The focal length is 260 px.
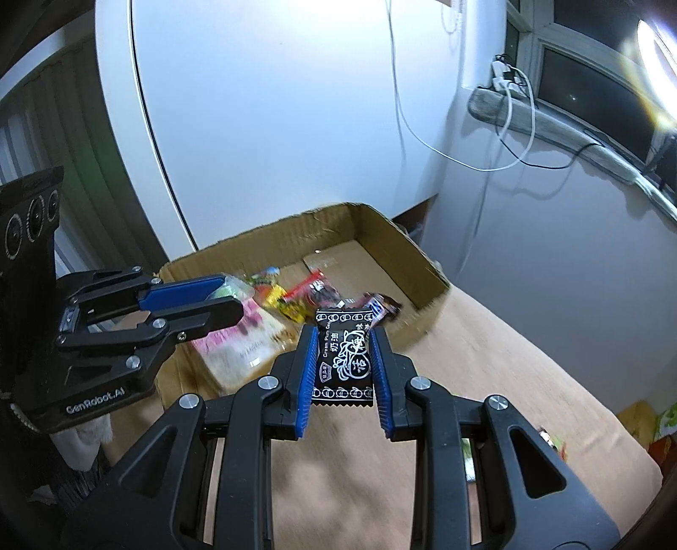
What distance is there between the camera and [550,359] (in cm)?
21.1

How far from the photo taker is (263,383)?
0.078 m

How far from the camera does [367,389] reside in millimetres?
104

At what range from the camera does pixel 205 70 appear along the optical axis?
19.2 cm

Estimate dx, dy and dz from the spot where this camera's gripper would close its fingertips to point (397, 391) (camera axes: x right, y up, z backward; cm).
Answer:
(1.7, -0.3, 5.4)

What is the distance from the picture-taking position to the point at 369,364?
4.30 inches

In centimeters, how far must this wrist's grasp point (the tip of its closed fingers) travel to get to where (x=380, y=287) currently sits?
16.6

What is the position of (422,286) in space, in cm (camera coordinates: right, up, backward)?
(8.1, -1.9, -24.9)

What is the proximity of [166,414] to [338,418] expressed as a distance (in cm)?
17.0

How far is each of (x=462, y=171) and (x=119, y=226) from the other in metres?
0.762

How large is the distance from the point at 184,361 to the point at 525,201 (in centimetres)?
69.6

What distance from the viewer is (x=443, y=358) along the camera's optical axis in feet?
0.753

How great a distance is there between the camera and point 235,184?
0.308 meters

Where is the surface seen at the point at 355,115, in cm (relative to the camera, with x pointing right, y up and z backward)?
(2.4, 24.1, -36.3)

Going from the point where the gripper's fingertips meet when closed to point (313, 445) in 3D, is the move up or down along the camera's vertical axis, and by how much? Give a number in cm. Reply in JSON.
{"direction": "down", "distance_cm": 11.0}

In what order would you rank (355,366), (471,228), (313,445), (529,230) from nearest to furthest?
1. (355,366)
2. (313,445)
3. (529,230)
4. (471,228)

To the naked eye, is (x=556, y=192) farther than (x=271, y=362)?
Yes

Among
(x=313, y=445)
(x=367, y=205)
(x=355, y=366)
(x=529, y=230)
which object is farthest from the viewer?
(x=529, y=230)

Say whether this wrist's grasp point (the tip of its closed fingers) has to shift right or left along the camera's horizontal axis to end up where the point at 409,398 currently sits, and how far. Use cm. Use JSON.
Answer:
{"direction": "right", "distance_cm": 2.1}

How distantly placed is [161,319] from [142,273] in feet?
0.205

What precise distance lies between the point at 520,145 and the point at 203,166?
60.4 cm

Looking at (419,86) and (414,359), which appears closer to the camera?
(414,359)

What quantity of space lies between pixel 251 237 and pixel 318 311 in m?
0.178

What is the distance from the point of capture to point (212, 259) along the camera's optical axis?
26.3 cm

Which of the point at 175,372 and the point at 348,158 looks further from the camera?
the point at 348,158

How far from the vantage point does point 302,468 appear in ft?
0.533

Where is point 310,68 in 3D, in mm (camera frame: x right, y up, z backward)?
(-39, 261, -267)
